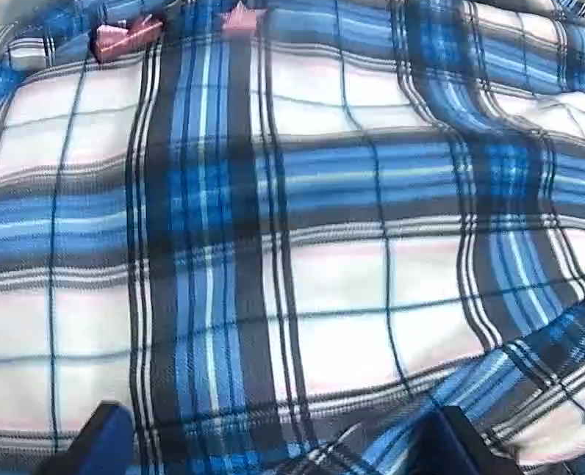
In the real scene, point (284, 446) and point (250, 37) are separated by 6.1 inches, point to point.
Judging by eye, point (250, 37) is 7.0 inches from the camera.
In camera coordinates, point (216, 254) has a depth of 5.0 inches.
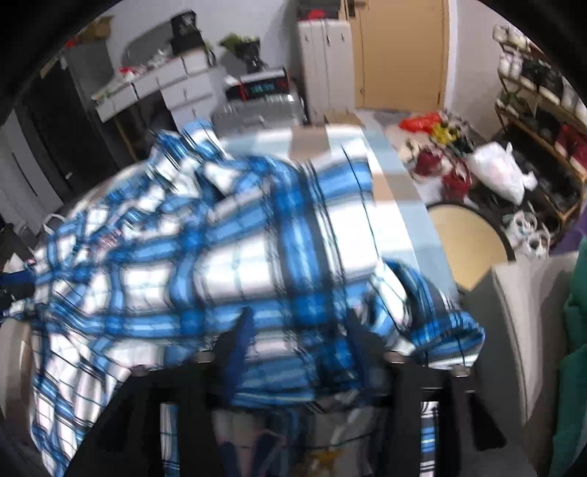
In the real scene, point (220, 95) and point (368, 387) are separated by 56.4 inches, point to point.
Judging by eye, point (220, 95) is 39.7 inches from the camera.
In camera coordinates, point (157, 121) has a depth of 44.3 inches.
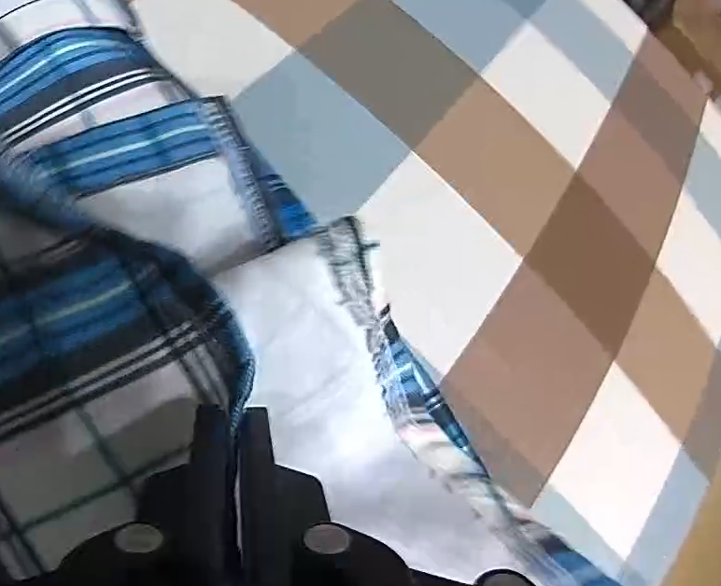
In the real scene, point (708, 252) and point (570, 40) are separated by 5.2 inches, point to point.
Judging by eye, point (498, 11) is 10.2 inches from the camera.
In camera coordinates, point (708, 252) has a depth of 10.7 inches.
